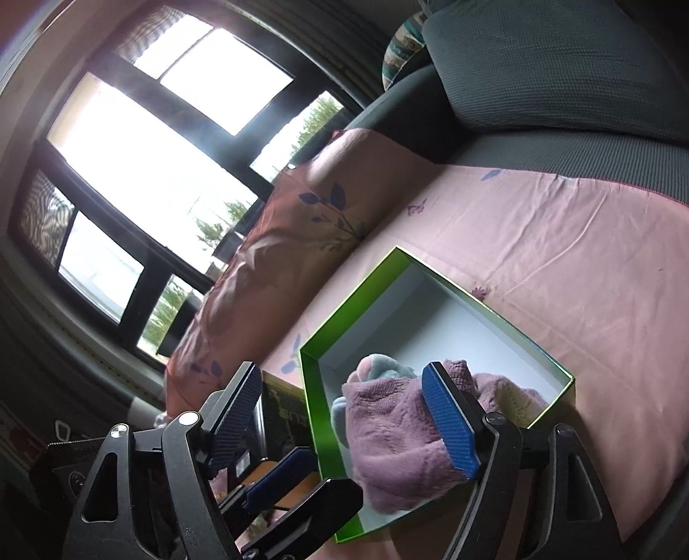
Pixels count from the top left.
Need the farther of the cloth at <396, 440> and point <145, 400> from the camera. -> point <145, 400>
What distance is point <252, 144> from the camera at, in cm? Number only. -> 108
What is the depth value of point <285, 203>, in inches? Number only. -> 24
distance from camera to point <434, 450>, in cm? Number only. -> 12
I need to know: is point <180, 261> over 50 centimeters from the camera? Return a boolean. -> True
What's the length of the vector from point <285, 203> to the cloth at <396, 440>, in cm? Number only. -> 59
